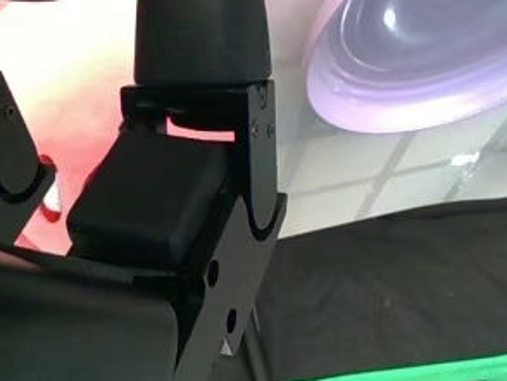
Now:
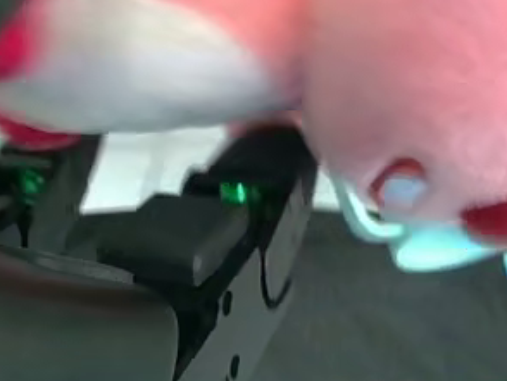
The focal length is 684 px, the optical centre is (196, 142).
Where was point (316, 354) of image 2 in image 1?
[464, 315]
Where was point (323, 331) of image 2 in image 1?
[467, 295]
